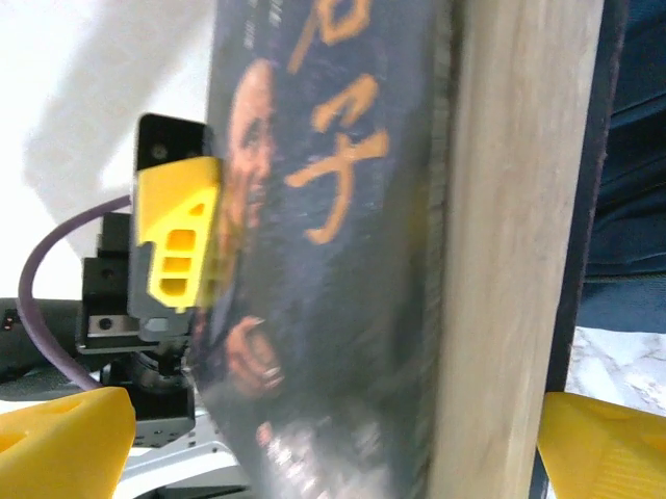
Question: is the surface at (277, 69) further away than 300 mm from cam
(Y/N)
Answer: N

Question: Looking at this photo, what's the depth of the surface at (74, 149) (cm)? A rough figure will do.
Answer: 54 cm

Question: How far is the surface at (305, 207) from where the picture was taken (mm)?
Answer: 91 mm

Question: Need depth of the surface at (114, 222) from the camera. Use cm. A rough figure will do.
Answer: 20 cm

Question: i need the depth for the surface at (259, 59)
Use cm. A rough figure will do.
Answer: 12 cm

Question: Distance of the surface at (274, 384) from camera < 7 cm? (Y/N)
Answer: N

